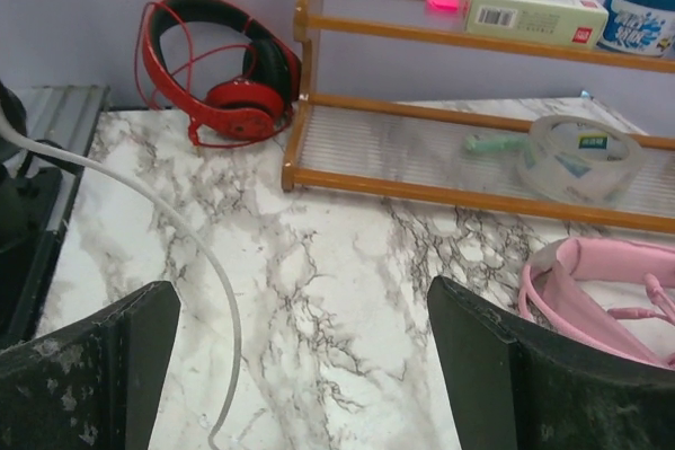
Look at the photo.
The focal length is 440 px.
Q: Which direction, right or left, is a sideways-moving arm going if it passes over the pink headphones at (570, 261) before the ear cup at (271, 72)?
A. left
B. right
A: A. left
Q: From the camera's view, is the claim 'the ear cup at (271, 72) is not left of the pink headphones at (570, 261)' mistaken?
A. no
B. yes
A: B. yes
